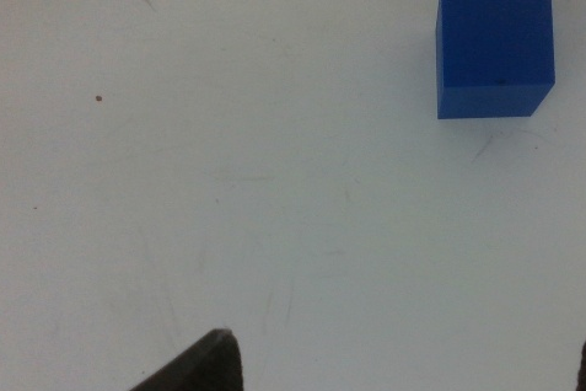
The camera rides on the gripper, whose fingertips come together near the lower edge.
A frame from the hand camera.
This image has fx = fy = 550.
The left/right gap between the gripper fingers and the blue cube @ column 496, row 55 measures 4.5 cm to the right.
Counting only the direction the gripper points, the blue cube @ column 496, row 55 is ahead of the jaw tips by 15.9 cm.
Looking through the wrist camera, the vertical separation between the gripper's forward line and the blue cube @ column 496, row 55 is 5.6 cm up.
